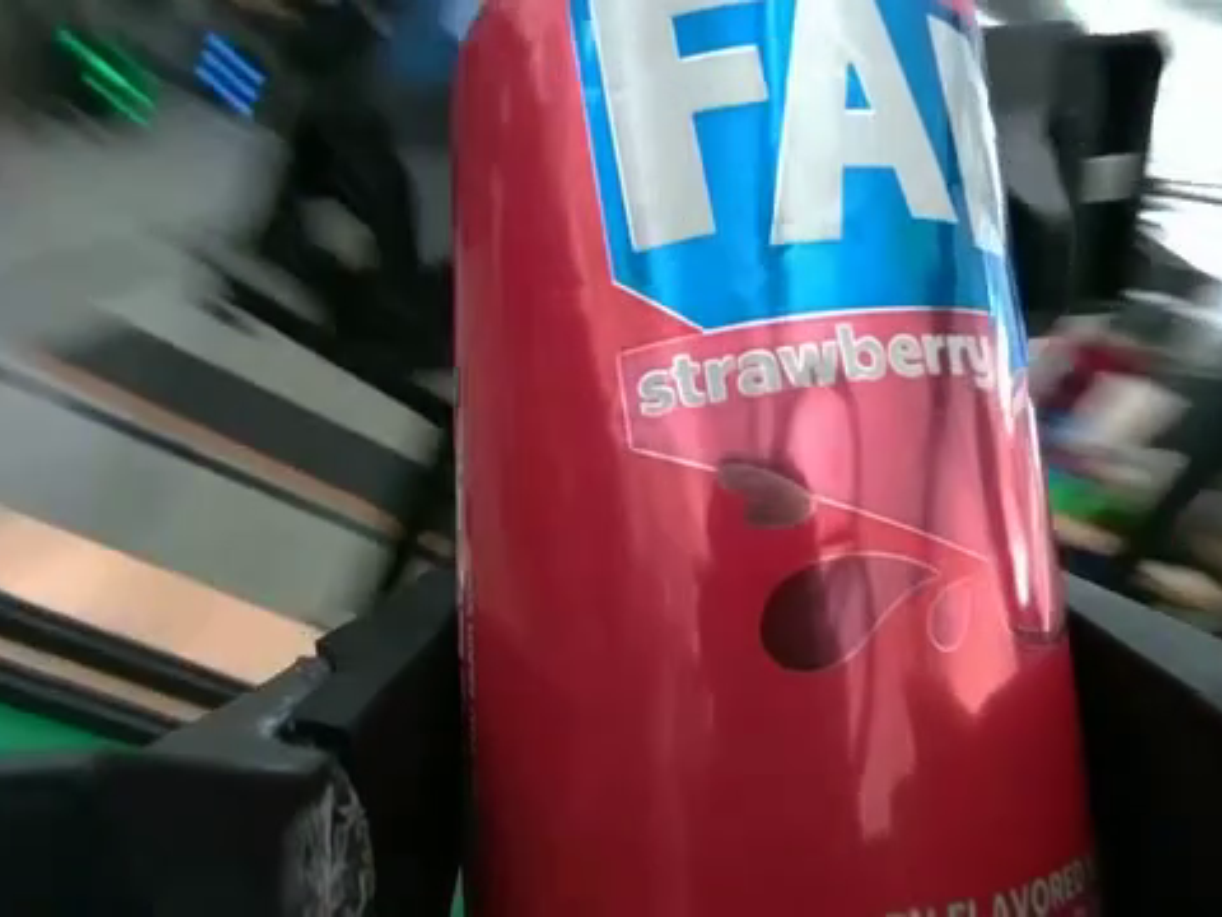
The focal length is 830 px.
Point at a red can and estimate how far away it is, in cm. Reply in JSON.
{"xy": [767, 650], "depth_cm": 6.8}
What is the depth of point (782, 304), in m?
0.074
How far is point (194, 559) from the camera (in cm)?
192.8
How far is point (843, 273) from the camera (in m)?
0.076
